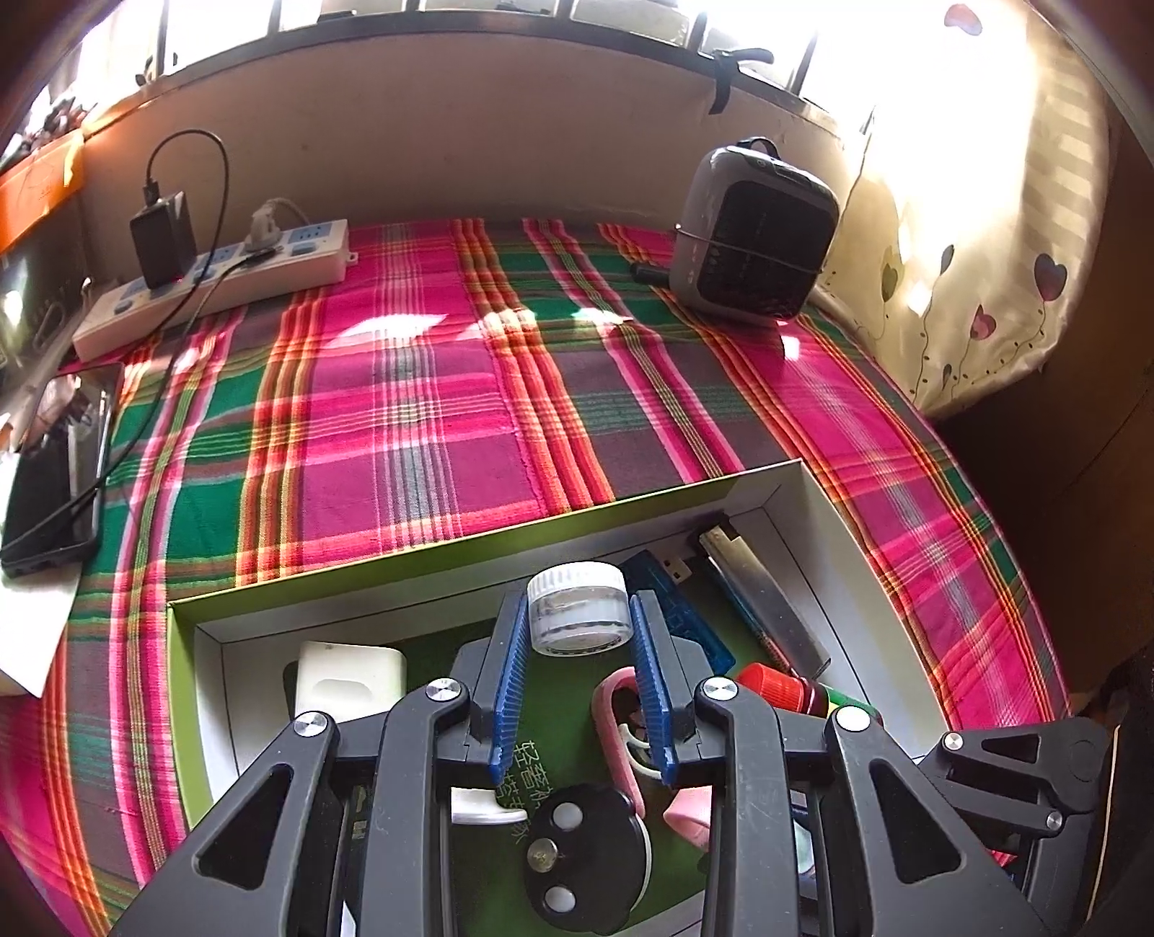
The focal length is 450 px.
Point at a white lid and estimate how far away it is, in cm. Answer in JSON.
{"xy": [577, 579], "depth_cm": 10.9}
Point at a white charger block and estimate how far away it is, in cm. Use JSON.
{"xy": [352, 680], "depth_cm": 10.5}
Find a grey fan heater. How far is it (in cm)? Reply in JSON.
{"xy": [754, 231], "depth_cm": 25.2}
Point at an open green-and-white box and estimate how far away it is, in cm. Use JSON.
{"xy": [816, 505], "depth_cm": 17.0}
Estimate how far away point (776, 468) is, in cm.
17.0
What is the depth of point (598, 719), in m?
0.12
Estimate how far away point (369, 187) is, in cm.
32.2
